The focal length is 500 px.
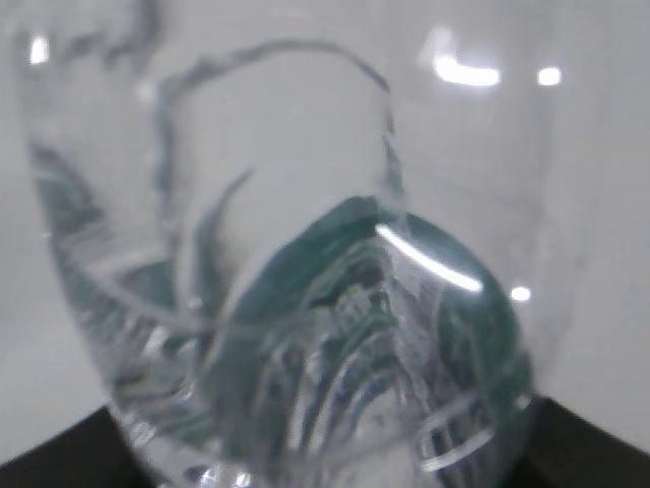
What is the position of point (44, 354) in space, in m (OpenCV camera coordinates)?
(-0.148, 0.067, 0.263)

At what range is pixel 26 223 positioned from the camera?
253 millimetres

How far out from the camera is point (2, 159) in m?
0.24

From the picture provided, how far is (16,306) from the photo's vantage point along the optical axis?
24.7 centimetres

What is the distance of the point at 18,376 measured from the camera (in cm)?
24.9

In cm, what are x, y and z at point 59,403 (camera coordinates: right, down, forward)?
(-14.5, 9.6, 27.3)

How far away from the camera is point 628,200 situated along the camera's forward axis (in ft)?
0.95

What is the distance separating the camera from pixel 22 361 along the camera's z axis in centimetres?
25.1

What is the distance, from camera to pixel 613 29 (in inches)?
12.73

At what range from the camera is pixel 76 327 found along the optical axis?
0.931 ft

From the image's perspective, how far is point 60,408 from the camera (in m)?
0.27
